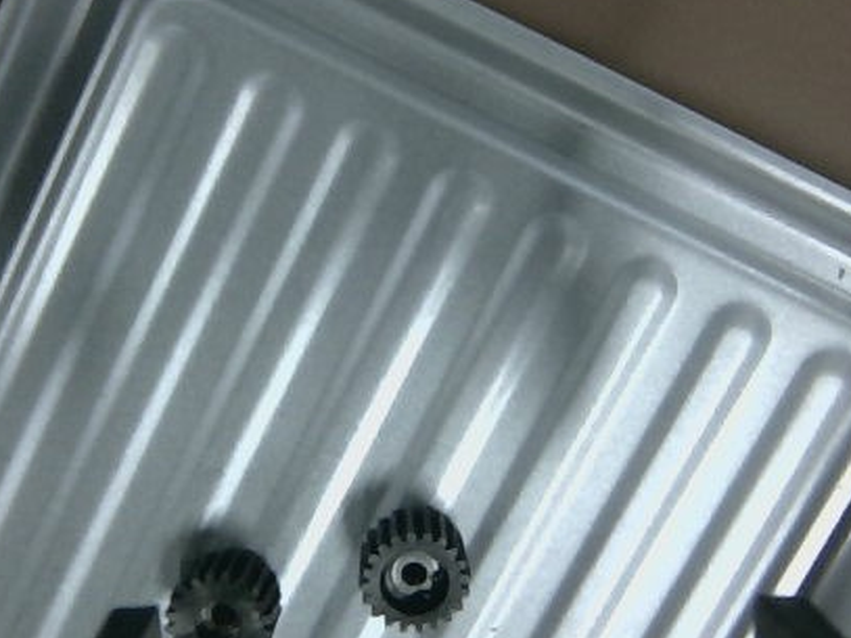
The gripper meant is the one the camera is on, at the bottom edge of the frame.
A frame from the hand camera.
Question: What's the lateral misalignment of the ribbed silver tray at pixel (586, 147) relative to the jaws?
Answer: Right: 2.8 cm

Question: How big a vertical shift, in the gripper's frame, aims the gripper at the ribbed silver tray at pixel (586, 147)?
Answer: Up: 7.9 cm

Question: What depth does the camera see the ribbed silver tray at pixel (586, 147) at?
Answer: 18.9 cm

